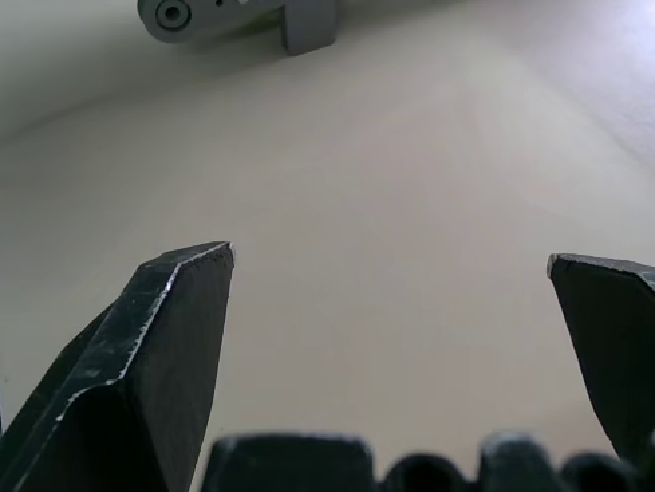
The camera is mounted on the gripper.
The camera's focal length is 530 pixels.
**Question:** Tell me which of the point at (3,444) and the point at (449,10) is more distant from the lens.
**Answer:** the point at (449,10)

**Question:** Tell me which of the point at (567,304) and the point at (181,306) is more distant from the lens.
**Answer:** the point at (567,304)

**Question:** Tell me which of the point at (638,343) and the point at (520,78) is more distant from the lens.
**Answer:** the point at (520,78)

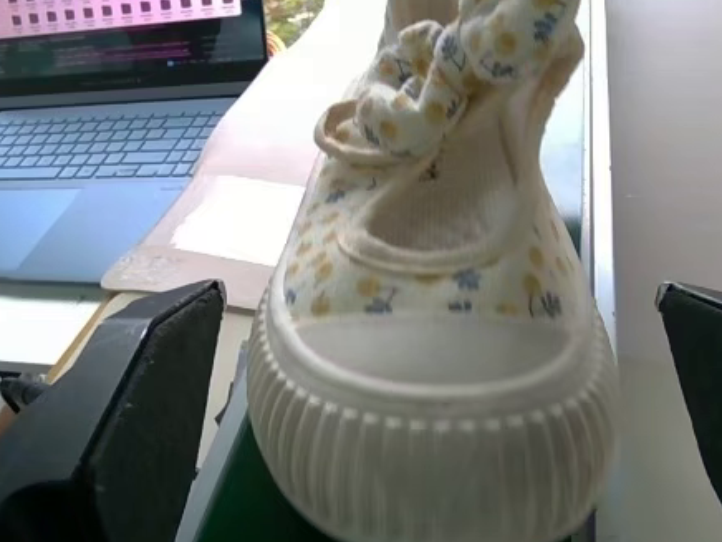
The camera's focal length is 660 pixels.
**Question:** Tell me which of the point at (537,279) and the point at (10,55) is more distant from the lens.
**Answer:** the point at (10,55)

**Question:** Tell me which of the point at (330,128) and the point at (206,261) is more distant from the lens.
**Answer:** the point at (206,261)

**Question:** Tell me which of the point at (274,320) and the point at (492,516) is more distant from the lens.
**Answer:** the point at (274,320)

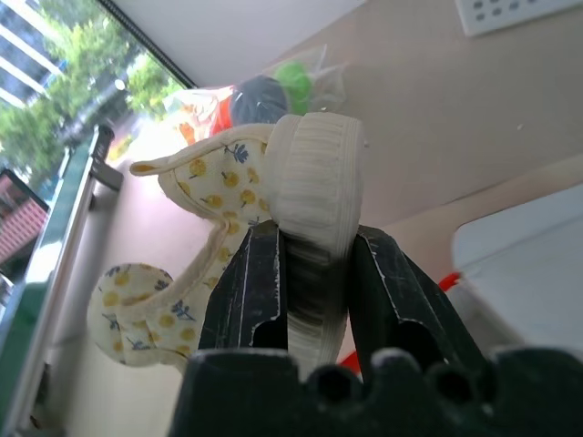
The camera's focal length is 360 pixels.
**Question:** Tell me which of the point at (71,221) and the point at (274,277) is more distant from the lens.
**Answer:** the point at (71,221)

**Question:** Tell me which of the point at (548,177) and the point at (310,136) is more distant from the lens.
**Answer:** the point at (548,177)

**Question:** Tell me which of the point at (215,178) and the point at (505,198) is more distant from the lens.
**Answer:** the point at (505,198)

